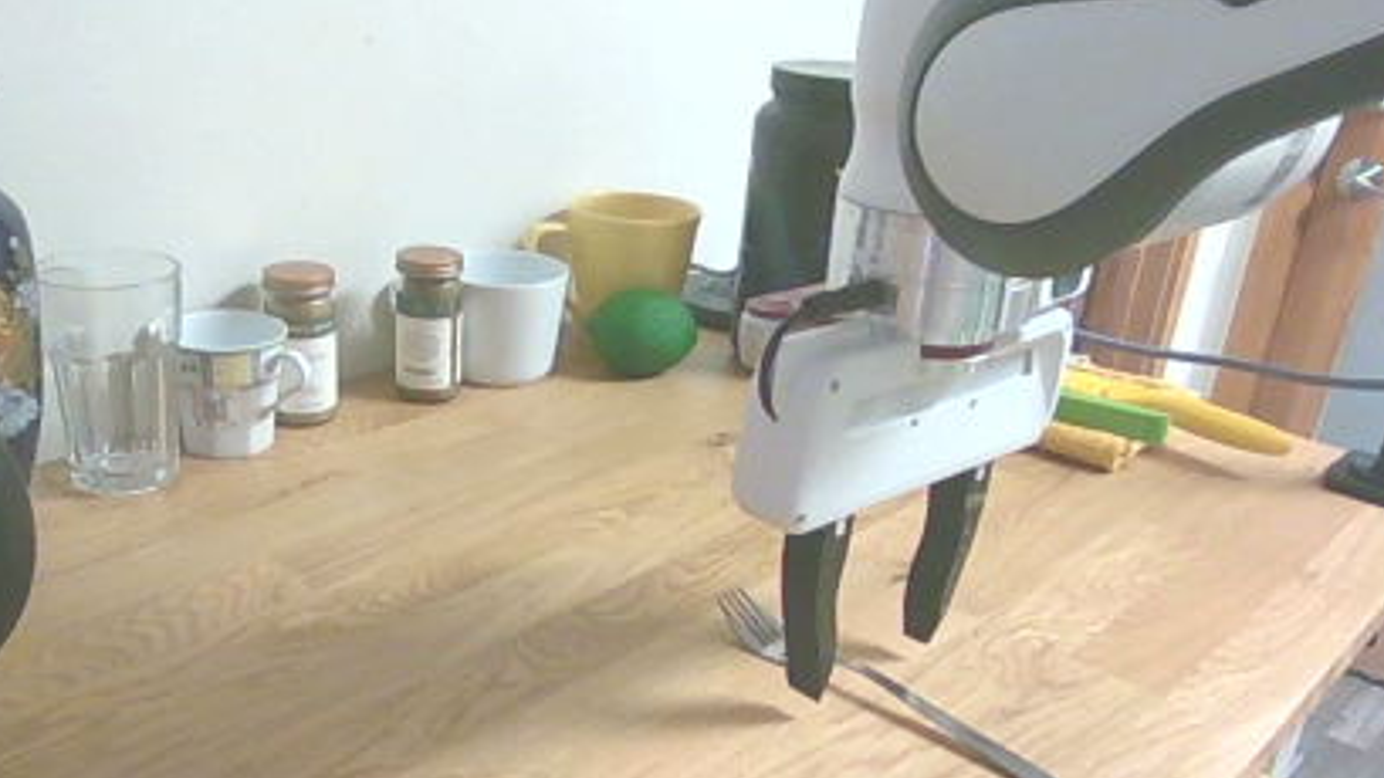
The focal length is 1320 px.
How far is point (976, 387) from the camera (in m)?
0.592
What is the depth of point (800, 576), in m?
0.590
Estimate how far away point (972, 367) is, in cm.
58.9
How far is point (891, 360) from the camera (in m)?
0.542
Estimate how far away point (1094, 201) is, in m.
0.392
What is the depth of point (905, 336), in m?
0.544
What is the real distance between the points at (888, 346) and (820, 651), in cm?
14.6
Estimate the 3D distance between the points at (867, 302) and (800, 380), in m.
0.051
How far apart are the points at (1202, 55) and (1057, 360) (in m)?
0.274
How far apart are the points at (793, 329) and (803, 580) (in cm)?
12.7
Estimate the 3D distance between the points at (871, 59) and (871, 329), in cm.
10.7
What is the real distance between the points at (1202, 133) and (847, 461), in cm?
20.4
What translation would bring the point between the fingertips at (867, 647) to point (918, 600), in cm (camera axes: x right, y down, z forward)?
3.1, -2.1, 2.0
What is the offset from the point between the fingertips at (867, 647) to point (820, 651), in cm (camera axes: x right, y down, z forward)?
-3.3, -0.4, -4.3
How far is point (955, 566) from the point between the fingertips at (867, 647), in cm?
6.0
